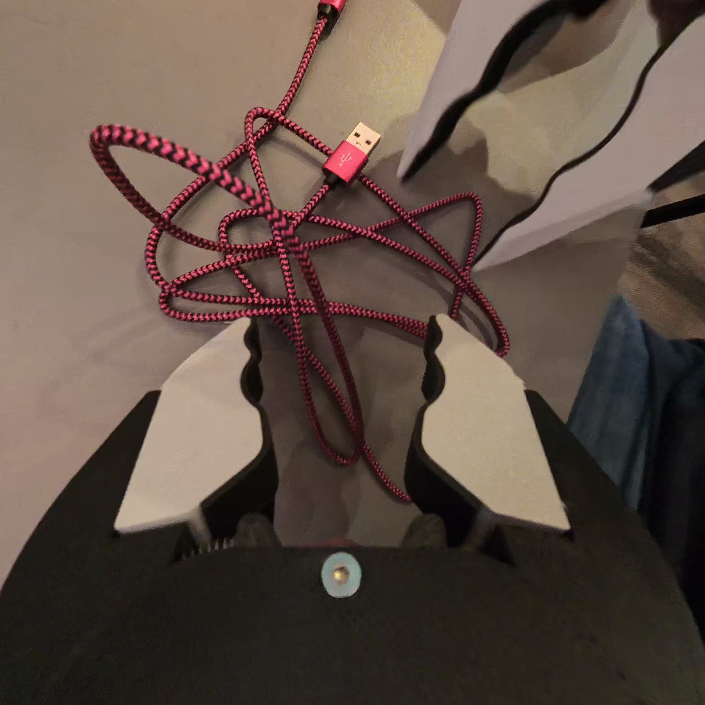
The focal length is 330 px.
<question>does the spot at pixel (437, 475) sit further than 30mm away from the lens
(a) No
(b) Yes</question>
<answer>(b) Yes</answer>
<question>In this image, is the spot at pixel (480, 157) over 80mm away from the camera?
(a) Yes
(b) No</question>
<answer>(a) Yes</answer>
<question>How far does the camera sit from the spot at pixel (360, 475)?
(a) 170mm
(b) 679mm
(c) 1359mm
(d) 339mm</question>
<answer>(a) 170mm</answer>
